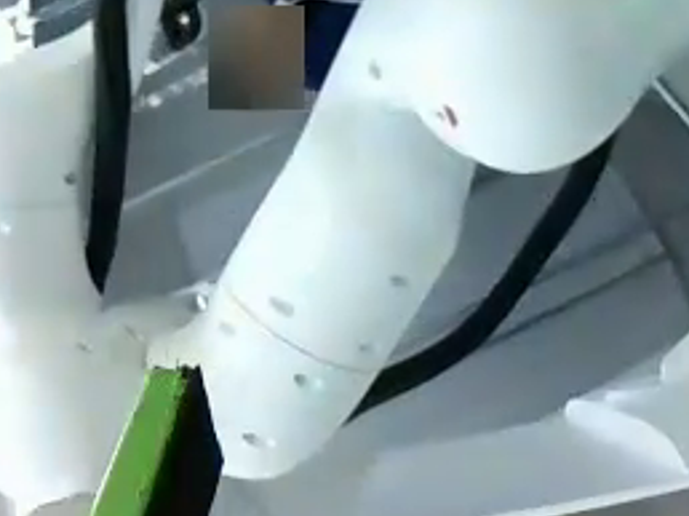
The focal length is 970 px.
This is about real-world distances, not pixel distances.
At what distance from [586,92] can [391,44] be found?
104mm

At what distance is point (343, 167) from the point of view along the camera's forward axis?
20.14 inches

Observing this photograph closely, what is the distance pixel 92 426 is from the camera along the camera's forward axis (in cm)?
54.2

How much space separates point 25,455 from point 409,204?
10.23 inches

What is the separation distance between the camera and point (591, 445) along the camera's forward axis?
0.713 m

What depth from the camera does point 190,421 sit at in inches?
5.57

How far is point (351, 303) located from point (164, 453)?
0.395 meters

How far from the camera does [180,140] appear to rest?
13.110 ft

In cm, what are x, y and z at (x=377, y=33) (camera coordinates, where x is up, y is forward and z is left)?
(11.8, 50.5, -1.7)

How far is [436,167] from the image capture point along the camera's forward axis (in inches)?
19.99

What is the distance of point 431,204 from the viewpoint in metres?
0.515

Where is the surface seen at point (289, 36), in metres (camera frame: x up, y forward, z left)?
(0.610, 2.653, 0.156)

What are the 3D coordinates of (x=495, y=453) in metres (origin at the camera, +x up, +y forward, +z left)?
(-0.153, 0.744, -0.115)

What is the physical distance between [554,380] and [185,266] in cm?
142.9

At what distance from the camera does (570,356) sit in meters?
3.370

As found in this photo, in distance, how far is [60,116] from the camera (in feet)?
1.942
